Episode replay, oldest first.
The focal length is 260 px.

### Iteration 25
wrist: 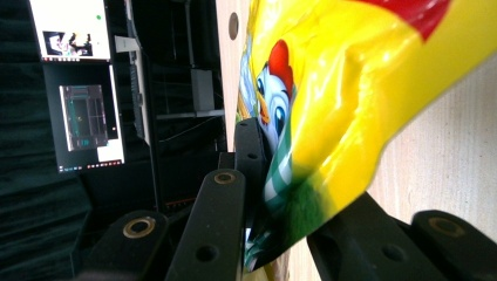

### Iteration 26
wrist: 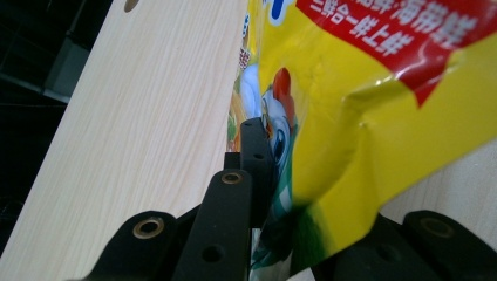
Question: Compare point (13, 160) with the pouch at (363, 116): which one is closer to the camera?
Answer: The pouch at (363, 116).

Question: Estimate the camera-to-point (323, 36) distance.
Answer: Approx. 6.1 centimetres.

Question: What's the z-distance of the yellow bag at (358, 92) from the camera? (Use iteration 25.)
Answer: Approx. 5.0 centimetres.

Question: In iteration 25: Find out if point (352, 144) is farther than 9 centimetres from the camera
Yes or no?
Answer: No.

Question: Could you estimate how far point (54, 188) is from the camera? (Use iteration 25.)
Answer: Approx. 185.1 centimetres.

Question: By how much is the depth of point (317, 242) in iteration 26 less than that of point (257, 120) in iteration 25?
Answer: 5.5 centimetres.

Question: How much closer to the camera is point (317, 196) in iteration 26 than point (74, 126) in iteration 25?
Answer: 144.7 centimetres.

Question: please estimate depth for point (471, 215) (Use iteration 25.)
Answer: Approx. 17.5 centimetres.

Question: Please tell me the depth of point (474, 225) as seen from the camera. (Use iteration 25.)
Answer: Approx. 17.4 centimetres.

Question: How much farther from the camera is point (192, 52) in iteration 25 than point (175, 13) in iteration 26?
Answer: 88.4 centimetres.

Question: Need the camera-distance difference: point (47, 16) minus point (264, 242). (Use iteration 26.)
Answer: Approx. 79.7 centimetres.

